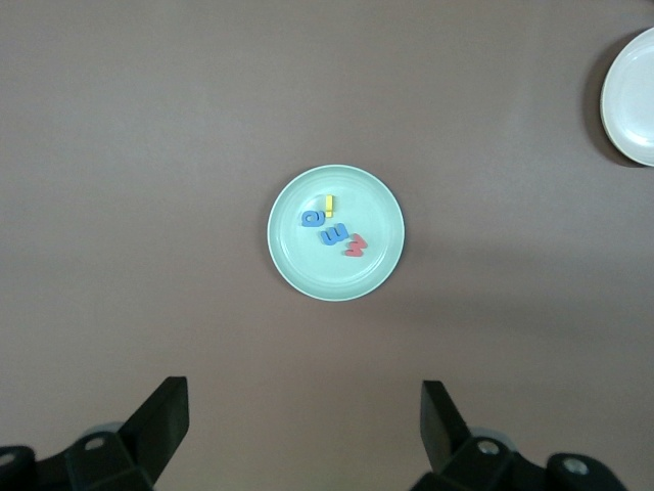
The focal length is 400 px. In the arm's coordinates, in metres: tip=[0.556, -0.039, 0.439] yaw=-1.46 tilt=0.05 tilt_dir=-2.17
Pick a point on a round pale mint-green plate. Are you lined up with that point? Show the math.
Round pale mint-green plate: at (319, 268)
Where the gripper would land: (313, 256)
Offset right in the picture ≈ 0.009 m
Offset up in the picture ≈ -0.018 m
Picture right, in the arm's axes = (cos(yaw), sin(yaw)) = (cos(-1.46), sin(-1.46)) = (0.111, -0.994)
Picture up, in the arm's axes = (-sin(yaw), cos(yaw)) = (0.994, 0.111)
Move = offset right × picture right + offset up × picture up = 0.009 × (0.111, -0.994) + (-0.018) × (0.994, 0.111) = (-0.017, -0.011) m
New position = tip + move = (0.556, -0.039) + (-0.017, -0.011) = (0.539, -0.050) m
Distance to move = √((-0.017)² + (-0.011)²) = 0.02025 m
Lined up (within 0.02 m)? 0.02025 ≥ 0.02, so no
